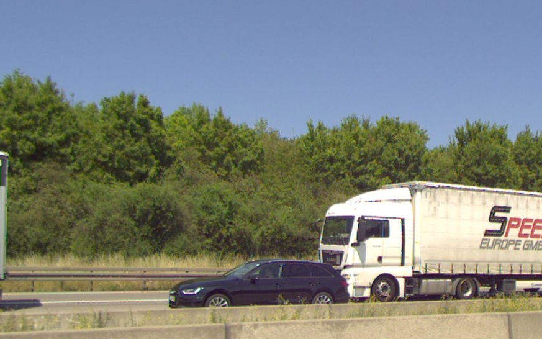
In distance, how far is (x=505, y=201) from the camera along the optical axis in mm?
22618

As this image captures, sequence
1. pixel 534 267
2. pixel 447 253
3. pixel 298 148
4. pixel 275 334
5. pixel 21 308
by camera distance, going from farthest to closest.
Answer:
pixel 298 148
pixel 534 267
pixel 447 253
pixel 21 308
pixel 275 334

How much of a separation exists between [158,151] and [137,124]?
204 cm

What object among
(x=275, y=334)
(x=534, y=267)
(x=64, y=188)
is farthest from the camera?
(x=64, y=188)

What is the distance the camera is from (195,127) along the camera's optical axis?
155 feet

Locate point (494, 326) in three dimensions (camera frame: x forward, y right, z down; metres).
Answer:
(6.81, 2.64, 1.76)

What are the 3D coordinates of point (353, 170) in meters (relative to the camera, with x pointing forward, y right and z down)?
(48.42, 6.58, 0.05)

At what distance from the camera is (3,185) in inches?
649

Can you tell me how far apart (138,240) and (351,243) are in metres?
18.0

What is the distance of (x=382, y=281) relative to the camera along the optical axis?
20.4m

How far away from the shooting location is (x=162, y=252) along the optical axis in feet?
116

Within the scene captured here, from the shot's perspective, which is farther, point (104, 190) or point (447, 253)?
point (104, 190)

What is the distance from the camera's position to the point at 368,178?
155ft

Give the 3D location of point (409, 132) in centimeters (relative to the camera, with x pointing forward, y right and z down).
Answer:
(5039, 1150, -298)

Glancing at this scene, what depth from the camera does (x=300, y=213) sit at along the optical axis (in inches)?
1547

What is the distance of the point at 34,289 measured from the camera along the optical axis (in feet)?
31.4

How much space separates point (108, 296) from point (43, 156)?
70.0ft

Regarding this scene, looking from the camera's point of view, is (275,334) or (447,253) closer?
(275,334)

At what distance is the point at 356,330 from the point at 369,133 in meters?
44.1

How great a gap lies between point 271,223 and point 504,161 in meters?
23.6

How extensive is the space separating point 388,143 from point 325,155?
18.0 ft

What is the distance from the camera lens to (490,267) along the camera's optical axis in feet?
72.8

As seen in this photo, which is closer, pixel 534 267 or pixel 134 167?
pixel 534 267
